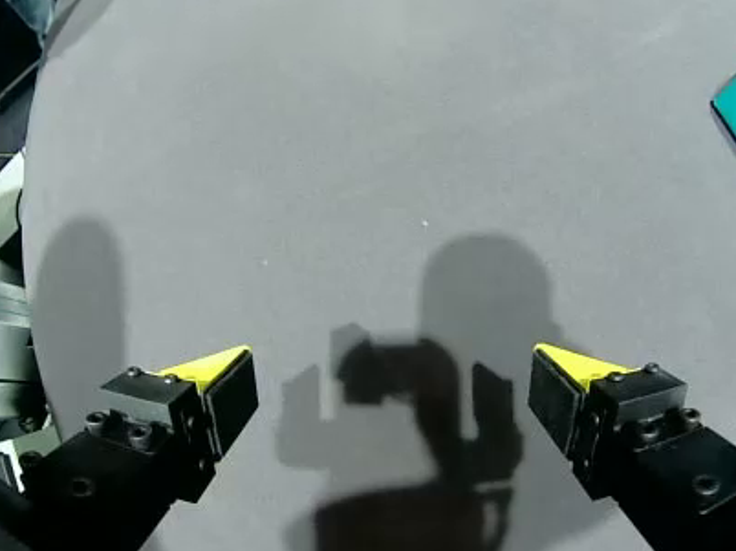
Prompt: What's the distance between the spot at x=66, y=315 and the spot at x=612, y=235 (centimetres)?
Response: 40.7 cm

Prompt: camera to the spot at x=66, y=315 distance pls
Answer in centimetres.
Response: 25.2 cm

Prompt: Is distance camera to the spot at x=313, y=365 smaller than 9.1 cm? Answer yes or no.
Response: No

